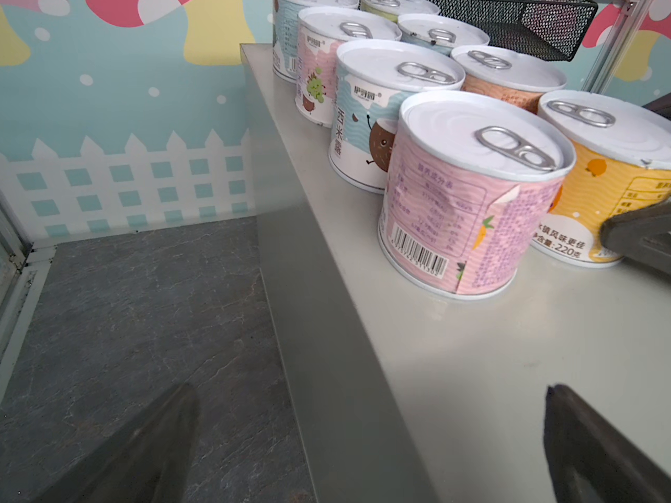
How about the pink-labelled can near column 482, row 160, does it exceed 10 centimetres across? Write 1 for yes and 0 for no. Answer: 0
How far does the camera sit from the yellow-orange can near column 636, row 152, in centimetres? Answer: 15.6
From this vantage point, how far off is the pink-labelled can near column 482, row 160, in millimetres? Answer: 130
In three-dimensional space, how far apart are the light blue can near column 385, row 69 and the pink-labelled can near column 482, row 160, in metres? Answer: 0.091
